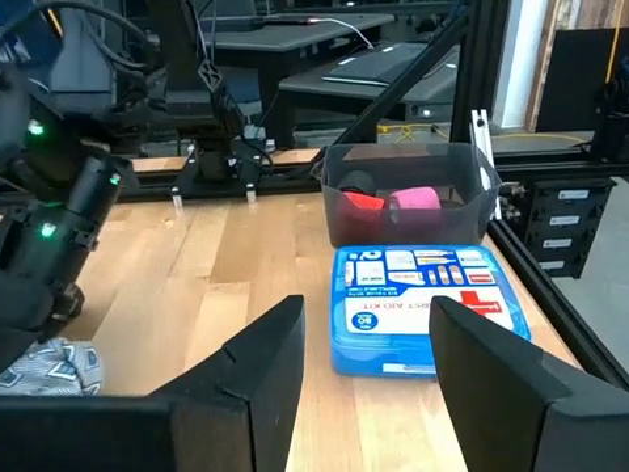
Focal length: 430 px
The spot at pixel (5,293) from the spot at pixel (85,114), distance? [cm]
14.6 cm
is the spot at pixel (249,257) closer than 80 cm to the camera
yes
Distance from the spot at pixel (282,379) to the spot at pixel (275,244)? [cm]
43.9 cm
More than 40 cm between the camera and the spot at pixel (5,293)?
no
